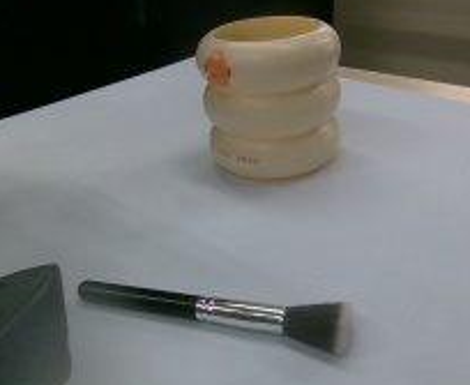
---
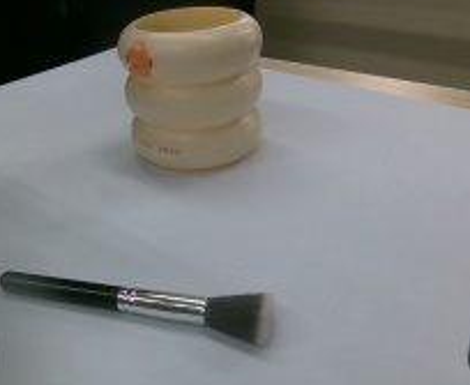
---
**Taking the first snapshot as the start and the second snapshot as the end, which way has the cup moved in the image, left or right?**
Left.

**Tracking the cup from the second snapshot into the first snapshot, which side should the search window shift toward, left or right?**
Right.

